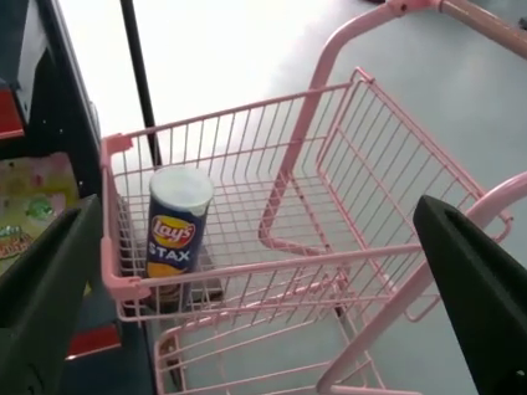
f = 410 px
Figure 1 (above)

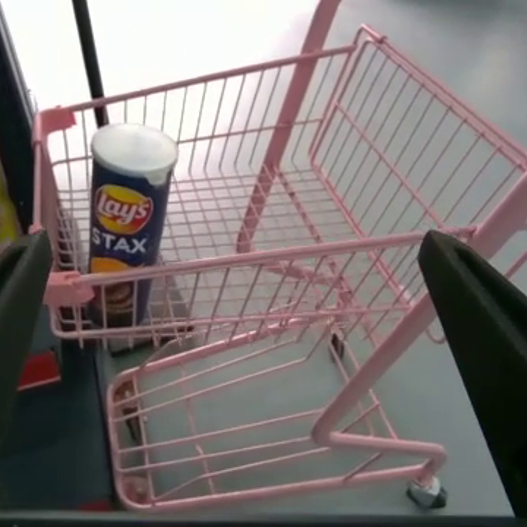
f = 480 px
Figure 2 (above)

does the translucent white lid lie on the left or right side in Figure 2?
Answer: Left.
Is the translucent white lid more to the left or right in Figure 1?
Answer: Left.
